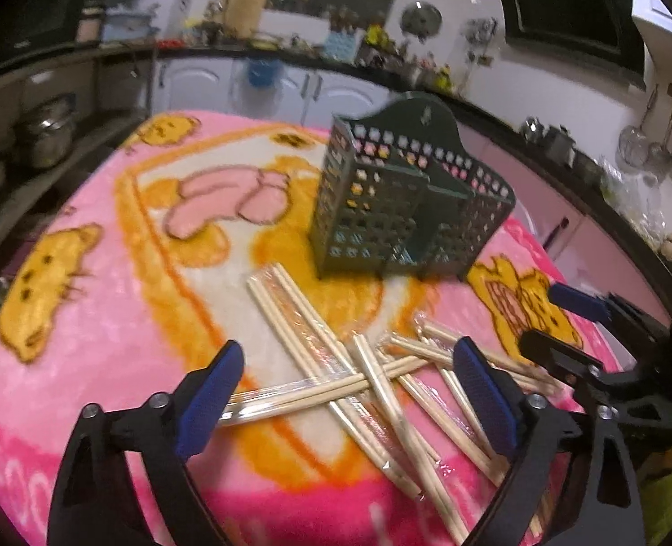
Using depth, how far is the pink cartoon blanket seen at <120, 300> from the spot at <286, 425>, in inches? Reply in plain English. Roughly 5.9 in in a straight line.
Is the spot at <232, 251> more remote from the camera than the spot at <263, 309>? Yes or no? Yes
10 in: is the pink cartoon blanket seen at <120, 300> farther than that from the camera? Yes or no? No
If I'm looking through this camera, how far away is the spot at <198, 352>, in inches? Reply in plain English. I'd estimate 6.2 in.
I need the actual distance from the spot at <321, 96> to the spot at <156, 94>, not the on-screen one. [inches] Reply in plain English. Around 34.2 in.
Find the depth of the spot at <340, 309>. [inches] Reply in plain English. I'd say 8.5 in.
For this image, is the spot at <321, 96> less than 80 in away from the camera? Yes or no? Yes
